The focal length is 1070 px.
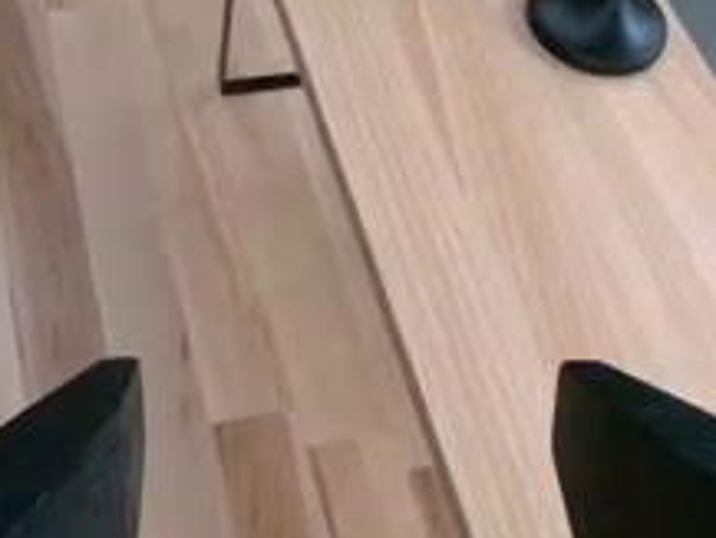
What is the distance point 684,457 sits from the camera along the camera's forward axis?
8.4 cm

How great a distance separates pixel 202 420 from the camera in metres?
0.538

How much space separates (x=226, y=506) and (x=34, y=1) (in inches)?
14.01

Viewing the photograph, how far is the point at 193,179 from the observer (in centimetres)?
61.7

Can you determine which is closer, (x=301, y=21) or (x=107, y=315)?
(x=301, y=21)

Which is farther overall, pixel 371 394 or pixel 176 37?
pixel 176 37

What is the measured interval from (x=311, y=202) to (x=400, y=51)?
150mm

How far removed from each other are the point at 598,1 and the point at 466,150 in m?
0.111

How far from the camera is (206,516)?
20.12 inches

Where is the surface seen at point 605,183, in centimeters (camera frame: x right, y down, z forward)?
(10.7, -3.8, 47.6)

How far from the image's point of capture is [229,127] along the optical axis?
2.112ft

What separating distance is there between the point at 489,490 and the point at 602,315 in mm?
93

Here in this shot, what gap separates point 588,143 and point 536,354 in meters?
0.116

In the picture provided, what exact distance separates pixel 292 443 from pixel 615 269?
0.612ft

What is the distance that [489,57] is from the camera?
1.657ft

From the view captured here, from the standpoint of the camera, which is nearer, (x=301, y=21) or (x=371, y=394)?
(x=301, y=21)

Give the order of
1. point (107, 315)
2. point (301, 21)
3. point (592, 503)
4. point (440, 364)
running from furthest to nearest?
1. point (107, 315)
2. point (301, 21)
3. point (440, 364)
4. point (592, 503)

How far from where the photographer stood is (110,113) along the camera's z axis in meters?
0.631

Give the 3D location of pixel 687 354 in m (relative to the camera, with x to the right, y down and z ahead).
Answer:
(0.129, 0.033, 0.436)

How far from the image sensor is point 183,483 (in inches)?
20.37

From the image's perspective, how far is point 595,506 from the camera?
98mm

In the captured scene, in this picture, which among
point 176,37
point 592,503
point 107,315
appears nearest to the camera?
point 592,503

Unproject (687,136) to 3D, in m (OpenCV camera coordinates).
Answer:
(0.150, -0.061, 0.501)
